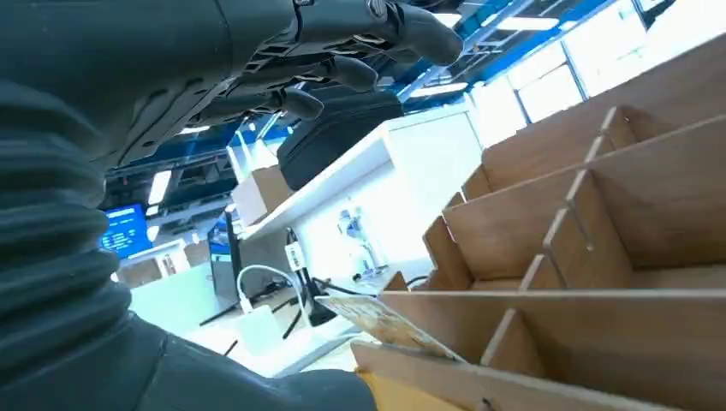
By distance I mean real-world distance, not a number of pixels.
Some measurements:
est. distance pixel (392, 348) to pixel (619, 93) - 171 mm
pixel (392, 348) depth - 162 mm
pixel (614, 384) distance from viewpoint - 111 mm
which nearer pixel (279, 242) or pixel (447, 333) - pixel (447, 333)
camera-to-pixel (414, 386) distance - 152 mm
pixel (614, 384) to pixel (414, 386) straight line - 72 mm
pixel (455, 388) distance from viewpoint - 128 mm
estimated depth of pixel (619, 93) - 188 mm
